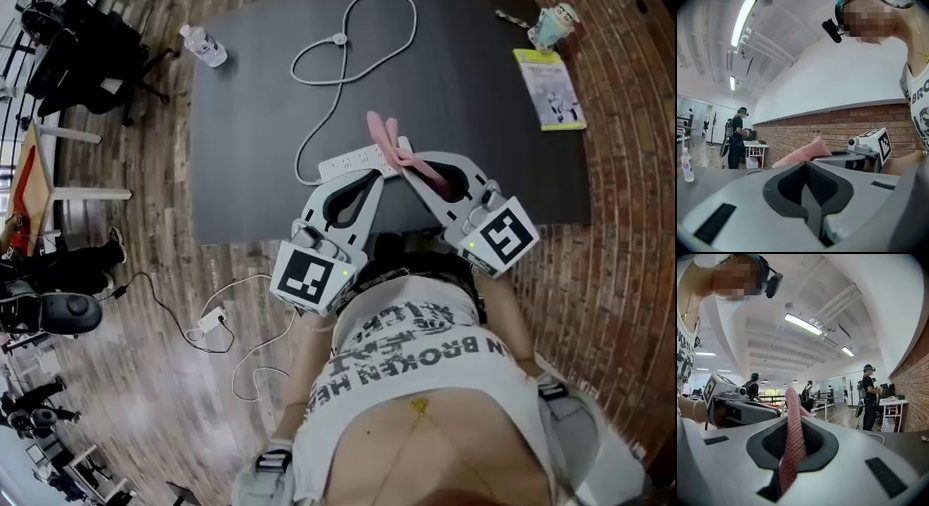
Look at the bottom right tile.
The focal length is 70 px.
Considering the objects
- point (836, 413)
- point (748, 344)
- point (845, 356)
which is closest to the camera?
point (748, 344)

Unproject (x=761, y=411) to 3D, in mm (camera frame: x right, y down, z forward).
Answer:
(-58, 45, 90)

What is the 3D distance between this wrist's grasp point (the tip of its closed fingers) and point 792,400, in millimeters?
22

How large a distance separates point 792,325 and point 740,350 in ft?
7.182

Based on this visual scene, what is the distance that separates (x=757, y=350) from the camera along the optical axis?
11.616 feet

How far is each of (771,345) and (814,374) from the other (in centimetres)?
388.3

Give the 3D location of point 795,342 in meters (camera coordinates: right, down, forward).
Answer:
(-0.342, -1.782, 3.300)

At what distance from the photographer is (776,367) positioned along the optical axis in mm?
5439

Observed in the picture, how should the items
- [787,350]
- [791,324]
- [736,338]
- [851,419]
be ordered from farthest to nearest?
[787,350]
[851,419]
[791,324]
[736,338]

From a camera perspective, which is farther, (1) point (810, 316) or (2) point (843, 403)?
(2) point (843, 403)

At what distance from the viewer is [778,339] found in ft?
9.604

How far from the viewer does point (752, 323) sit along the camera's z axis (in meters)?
1.835

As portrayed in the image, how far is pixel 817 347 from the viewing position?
391.8 cm

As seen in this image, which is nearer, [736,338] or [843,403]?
[736,338]

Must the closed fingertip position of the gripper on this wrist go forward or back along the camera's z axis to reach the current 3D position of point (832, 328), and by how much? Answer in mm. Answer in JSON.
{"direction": "forward", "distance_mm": 1930}

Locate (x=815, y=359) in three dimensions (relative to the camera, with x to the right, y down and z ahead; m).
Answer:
(0.965, -1.545, 5.499)

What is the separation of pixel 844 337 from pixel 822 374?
3704 millimetres

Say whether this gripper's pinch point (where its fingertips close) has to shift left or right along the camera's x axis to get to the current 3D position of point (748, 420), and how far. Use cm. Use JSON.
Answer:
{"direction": "left", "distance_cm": 6.3}

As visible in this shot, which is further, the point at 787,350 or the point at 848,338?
the point at 787,350

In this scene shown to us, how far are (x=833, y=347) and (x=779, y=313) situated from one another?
3.486m

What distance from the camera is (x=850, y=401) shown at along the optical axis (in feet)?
15.273

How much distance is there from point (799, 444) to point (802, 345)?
390.2 cm

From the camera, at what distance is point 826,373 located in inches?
228.18

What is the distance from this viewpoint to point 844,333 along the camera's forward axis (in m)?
2.171

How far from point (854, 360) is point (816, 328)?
13.552ft

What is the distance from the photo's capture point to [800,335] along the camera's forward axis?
9.563 ft

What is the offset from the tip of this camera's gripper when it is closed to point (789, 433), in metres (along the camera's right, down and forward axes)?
(0.004, 0.010, -0.032)
